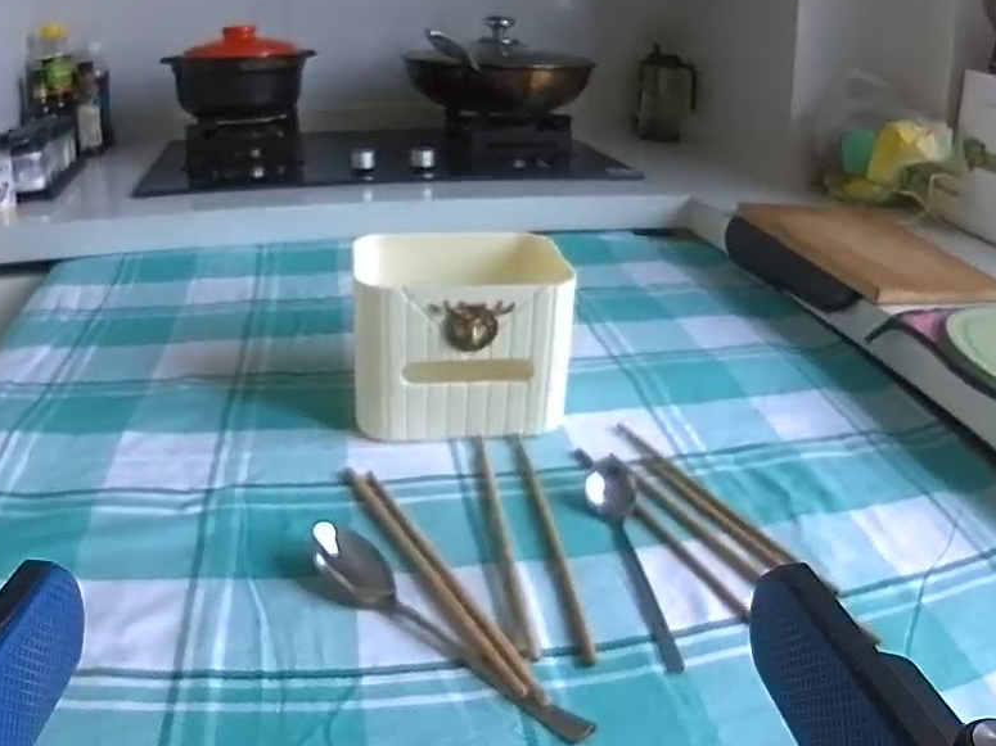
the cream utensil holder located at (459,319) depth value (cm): 56
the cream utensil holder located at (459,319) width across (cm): 16
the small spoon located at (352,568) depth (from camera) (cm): 44
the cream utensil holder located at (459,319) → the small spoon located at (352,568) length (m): 0.20
